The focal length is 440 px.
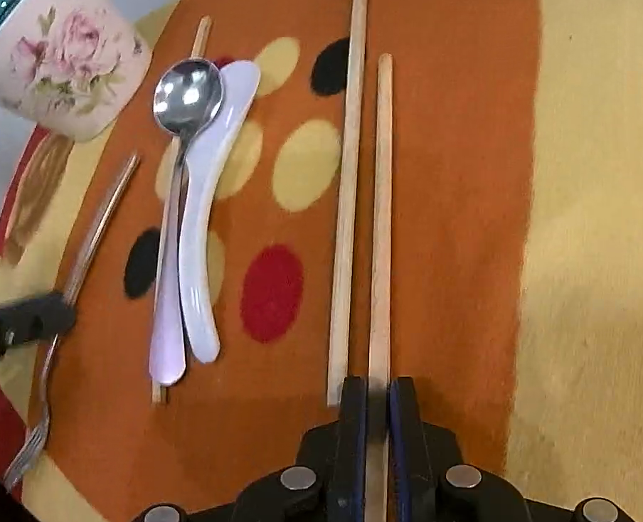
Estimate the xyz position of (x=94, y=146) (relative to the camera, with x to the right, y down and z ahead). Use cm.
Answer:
(-16.0, -8.1, 27.1)

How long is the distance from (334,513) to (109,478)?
0.149m

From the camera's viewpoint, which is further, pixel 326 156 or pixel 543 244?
pixel 326 156

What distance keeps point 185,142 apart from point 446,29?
133mm

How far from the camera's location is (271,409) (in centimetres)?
14.2

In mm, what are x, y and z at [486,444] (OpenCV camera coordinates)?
(45, 51, 108)

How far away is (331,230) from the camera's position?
0.155m

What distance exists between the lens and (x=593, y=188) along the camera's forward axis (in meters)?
0.116

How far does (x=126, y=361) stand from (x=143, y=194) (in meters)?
0.088

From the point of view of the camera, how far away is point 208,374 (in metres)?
0.159

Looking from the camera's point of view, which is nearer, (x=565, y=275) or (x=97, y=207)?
(x=565, y=275)

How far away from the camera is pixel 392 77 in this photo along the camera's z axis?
16.8 cm

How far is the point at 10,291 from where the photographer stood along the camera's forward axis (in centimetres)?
27.3

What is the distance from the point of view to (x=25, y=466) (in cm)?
19.8

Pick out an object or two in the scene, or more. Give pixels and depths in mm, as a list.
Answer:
- floral cup (60, 60): 213 mm

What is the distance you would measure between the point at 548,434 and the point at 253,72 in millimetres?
191

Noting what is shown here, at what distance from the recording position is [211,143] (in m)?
0.191

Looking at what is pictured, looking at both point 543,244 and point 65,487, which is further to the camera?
point 65,487
